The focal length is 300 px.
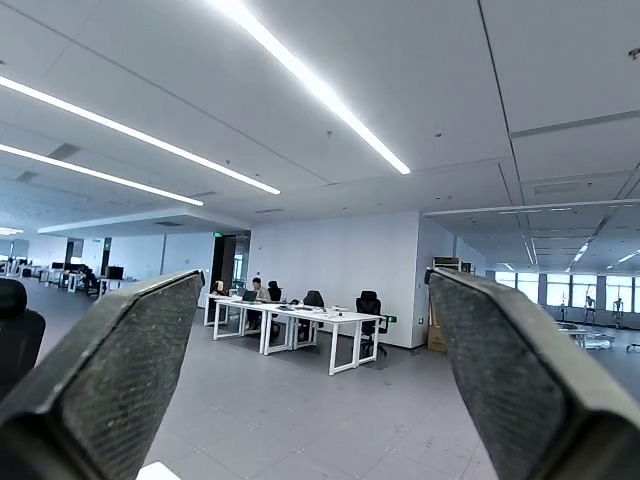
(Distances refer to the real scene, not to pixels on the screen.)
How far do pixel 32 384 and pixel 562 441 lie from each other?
0.290 feet

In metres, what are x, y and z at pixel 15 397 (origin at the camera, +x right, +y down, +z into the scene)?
(-0.049, 0.023, 0.049)

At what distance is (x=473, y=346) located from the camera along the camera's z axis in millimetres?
73

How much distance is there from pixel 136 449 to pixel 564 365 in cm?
8.7

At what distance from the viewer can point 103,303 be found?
66 millimetres

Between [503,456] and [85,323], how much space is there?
8.9cm

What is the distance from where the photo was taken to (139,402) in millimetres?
68

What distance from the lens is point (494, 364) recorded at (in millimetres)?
65

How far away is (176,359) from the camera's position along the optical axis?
3.35 inches

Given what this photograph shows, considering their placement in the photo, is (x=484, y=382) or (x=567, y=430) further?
(x=484, y=382)

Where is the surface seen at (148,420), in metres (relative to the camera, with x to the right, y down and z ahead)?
(-0.039, 0.038, 0.072)

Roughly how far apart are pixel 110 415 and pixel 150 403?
0.013 metres

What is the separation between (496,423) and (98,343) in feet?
0.269

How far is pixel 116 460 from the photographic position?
0.061 metres

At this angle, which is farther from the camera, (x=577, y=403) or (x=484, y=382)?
(x=484, y=382)

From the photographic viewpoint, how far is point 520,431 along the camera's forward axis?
57mm

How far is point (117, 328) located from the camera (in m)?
0.061

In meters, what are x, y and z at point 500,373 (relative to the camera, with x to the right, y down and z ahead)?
(0.038, 0.024, 0.063)

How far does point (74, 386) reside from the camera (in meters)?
0.053
